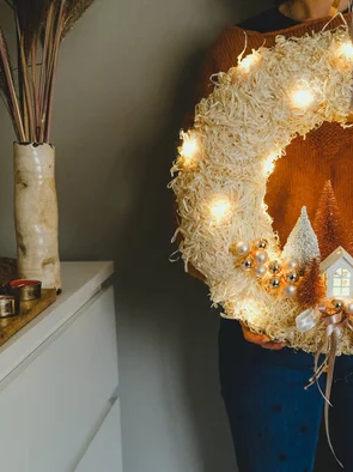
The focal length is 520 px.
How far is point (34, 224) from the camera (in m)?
0.969
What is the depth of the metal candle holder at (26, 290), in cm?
88.9
